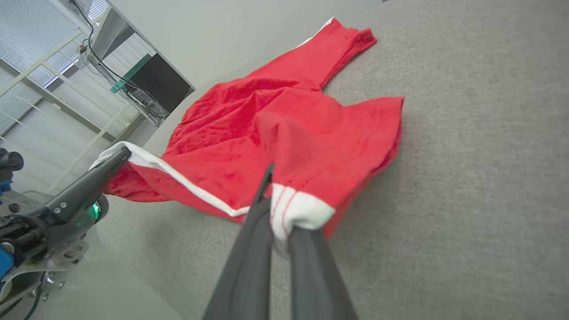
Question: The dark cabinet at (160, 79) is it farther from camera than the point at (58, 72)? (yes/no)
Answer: No.

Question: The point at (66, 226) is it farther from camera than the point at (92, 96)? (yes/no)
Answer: No.

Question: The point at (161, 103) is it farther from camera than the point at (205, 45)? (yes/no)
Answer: Yes.

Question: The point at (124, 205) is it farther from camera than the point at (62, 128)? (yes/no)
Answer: No.

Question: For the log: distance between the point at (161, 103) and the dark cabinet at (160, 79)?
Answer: 0.26 metres.

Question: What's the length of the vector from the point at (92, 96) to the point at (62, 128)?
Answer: 0.57 metres.

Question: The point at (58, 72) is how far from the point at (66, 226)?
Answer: 3.81 metres.

